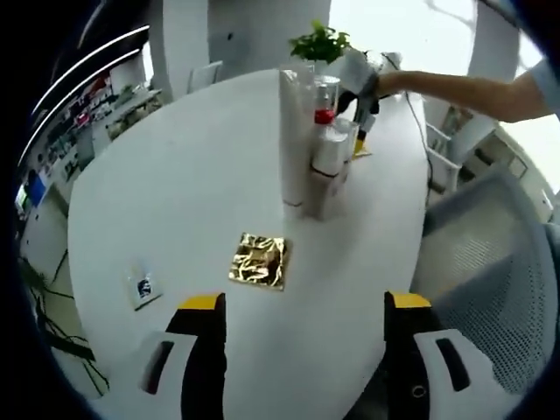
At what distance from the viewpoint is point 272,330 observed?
0.162 meters

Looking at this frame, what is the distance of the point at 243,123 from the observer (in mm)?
423

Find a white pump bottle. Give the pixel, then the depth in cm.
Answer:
[332,148], 15.8 cm

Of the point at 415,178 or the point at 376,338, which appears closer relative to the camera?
the point at 376,338

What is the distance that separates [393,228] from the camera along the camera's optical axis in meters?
0.241

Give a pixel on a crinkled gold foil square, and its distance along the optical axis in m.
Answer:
(258, 262), 0.206 m

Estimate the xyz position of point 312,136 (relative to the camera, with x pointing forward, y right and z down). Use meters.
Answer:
(0.165, 0.014, -0.075)

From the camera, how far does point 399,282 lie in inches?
7.59

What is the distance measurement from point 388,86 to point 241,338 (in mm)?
419

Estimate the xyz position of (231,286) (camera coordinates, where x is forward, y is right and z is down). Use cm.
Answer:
(18.8, -7.5, 8.0)

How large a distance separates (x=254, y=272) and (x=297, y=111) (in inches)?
6.62

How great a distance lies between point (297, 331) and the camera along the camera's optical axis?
0.532 ft

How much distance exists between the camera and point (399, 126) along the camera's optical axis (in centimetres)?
47.8

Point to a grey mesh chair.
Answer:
(491, 263)

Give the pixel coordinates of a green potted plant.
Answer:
(322, 43)

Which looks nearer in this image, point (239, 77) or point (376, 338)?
point (376, 338)

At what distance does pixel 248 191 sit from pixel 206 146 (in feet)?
0.627

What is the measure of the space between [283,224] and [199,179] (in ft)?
0.590

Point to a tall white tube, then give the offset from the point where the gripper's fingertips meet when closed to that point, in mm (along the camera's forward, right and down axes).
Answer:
(294, 140), offset (24, -1, -114)

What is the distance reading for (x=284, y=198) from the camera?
21.4 centimetres

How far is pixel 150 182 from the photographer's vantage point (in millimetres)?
291
